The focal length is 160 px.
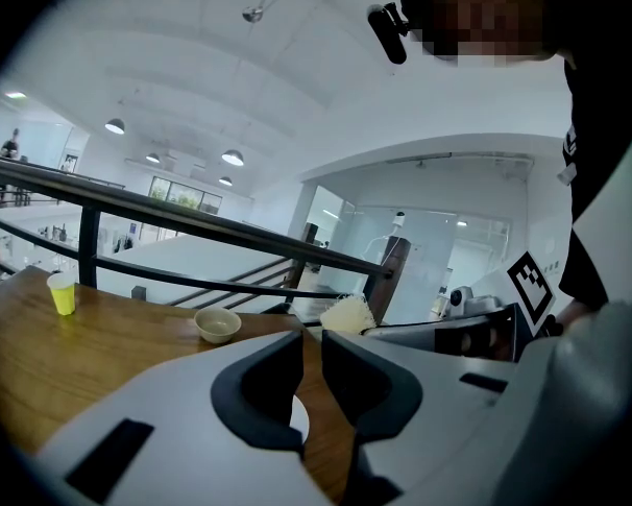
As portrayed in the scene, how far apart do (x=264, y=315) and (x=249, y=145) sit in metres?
5.119

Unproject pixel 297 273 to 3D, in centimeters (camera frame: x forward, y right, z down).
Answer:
(246.2, -28.8, 33.0)

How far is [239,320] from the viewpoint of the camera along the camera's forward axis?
375 mm

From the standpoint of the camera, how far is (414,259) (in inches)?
119.99

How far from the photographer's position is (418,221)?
3111mm

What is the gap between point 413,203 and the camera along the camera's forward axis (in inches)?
121.60

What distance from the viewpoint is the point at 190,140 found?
10.847 feet

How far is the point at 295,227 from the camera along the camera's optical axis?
3535 millimetres

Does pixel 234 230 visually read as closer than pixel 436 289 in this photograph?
Yes

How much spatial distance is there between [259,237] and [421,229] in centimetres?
354.7

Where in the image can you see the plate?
(299, 423)

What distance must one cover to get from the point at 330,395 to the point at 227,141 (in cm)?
557.3

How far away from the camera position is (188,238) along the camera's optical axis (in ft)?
5.296

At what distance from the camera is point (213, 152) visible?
155.12 inches

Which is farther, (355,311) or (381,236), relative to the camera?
(381,236)

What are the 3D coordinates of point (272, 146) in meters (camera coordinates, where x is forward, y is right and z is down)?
(4.022, -1.243, -3.111)

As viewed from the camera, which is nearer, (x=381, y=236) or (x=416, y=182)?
(x=416, y=182)

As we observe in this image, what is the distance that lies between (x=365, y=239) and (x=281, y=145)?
357.3cm
